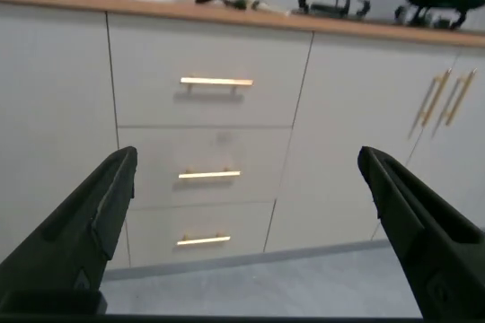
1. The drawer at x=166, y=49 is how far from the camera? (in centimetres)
The camera is 57.7 centimetres from the drawer at x=166, y=49.
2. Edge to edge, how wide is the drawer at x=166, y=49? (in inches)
Looks like 8.5 inches.
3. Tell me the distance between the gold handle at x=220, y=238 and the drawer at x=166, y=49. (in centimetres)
Straight line: 56.5 centimetres.
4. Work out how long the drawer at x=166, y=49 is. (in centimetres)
Approximately 41.3 centimetres.
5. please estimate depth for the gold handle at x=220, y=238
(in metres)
Roughly 0.894 metres from the viewpoint.
